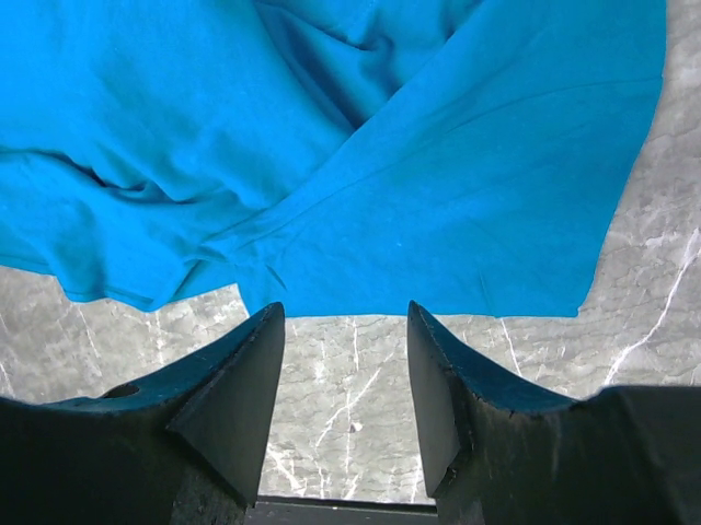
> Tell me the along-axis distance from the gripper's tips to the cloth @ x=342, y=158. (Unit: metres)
0.088
